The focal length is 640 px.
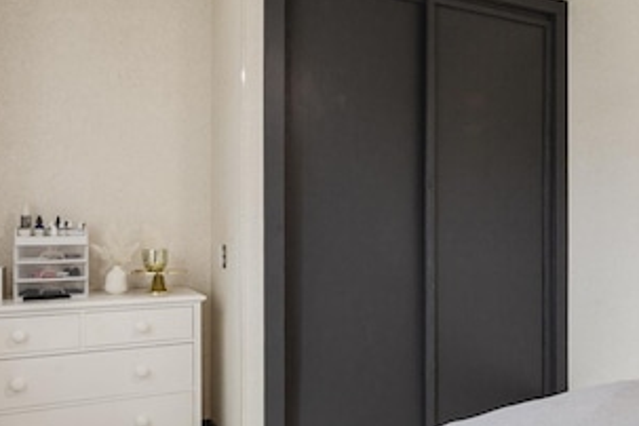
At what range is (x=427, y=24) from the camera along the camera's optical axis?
3304mm

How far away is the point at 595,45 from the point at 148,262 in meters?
2.58

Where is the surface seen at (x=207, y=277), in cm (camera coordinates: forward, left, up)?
(354, 55, -34)

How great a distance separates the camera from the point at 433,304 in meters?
3.27

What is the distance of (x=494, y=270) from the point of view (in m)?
3.42

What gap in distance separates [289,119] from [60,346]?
53.9 inches

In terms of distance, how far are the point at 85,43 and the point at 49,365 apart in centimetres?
153

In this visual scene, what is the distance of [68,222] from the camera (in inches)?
131

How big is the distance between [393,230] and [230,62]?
3.65ft

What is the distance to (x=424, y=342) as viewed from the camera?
3289 mm

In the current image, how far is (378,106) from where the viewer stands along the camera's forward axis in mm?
3258

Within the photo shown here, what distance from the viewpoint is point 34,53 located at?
3355mm

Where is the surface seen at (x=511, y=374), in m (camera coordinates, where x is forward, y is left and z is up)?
(3.43, -1.09, -0.91)

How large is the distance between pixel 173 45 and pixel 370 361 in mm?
1900

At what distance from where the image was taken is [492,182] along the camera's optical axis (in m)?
3.42

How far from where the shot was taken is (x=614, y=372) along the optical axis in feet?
10.2

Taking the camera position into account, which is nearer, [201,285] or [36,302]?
[36,302]

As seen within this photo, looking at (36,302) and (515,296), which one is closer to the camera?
(36,302)

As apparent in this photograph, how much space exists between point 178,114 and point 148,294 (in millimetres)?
936

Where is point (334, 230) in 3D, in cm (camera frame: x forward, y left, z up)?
(318, -9, -9)
